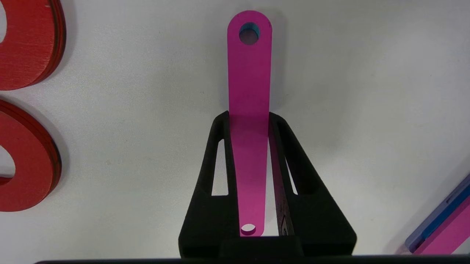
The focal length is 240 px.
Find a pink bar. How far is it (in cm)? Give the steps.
Pixel: (249, 73)
Edge pixels: (230, 123), (268, 123)
Apparent size = 268 − 230 = 38 px
Real size ≈ 1.8 cm
Depth = focal length × real size ÷ apparent size = 240 × 1.8 ÷ 38 = 11.4 cm
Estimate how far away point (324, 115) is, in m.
0.132
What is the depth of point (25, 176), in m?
0.135
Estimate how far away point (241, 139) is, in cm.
11.8
